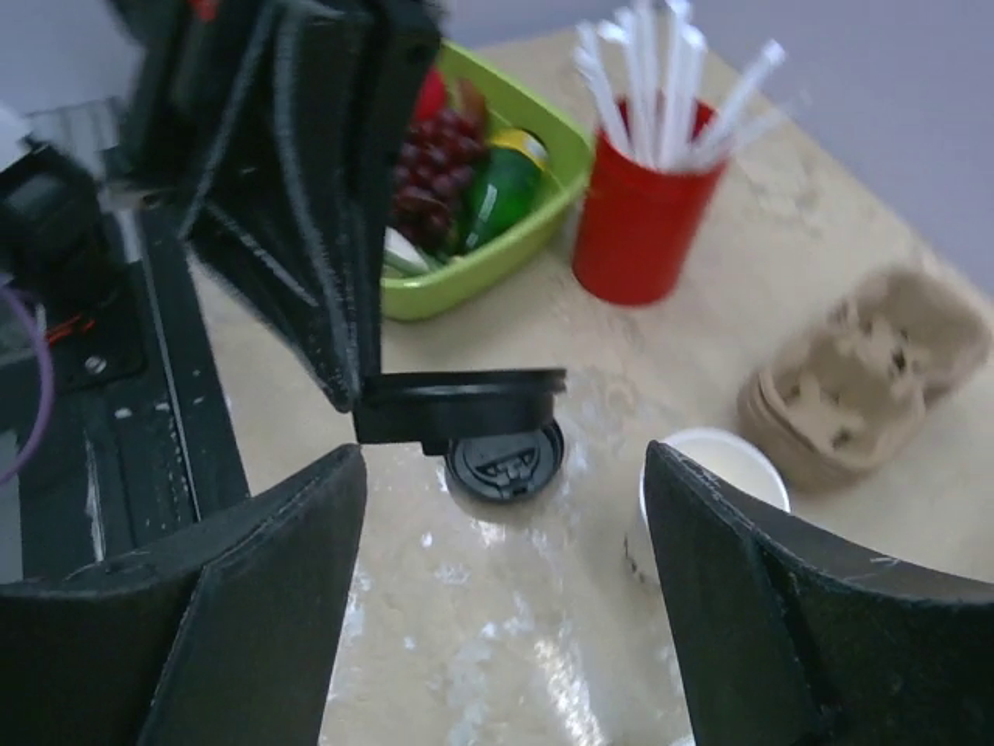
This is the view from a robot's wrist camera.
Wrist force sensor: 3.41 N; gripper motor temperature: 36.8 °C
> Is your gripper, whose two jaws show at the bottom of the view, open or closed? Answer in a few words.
It is open.
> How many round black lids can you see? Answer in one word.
Two
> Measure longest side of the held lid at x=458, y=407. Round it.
Approx. 3 in
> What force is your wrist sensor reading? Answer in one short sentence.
My wrist force sensor reads 3.41 N.
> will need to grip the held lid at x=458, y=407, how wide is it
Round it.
Approx. 1 in
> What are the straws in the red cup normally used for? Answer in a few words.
Sipping drinks.
